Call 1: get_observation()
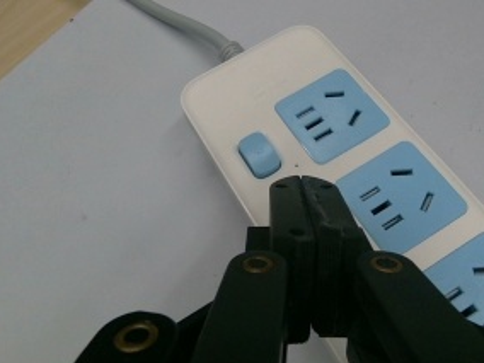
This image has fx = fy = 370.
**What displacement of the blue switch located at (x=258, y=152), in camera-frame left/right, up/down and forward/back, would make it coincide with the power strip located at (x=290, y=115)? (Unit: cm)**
Right 1.3 cm, up 1.6 cm and forward 0.8 cm

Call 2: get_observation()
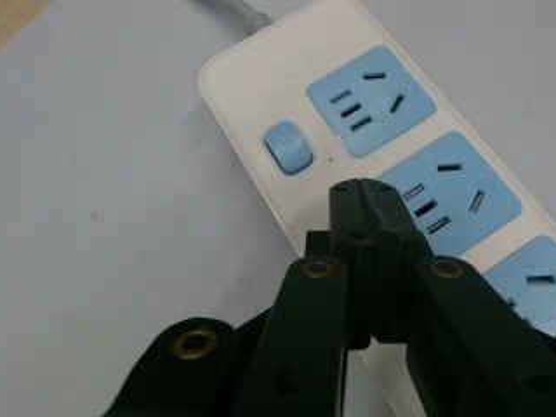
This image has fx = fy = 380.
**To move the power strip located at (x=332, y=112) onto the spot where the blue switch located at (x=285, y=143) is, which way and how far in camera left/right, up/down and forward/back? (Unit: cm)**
Left 1.6 cm, down 1.2 cm and back 0.5 cm

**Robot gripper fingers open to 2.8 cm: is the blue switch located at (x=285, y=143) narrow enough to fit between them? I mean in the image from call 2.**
Yes

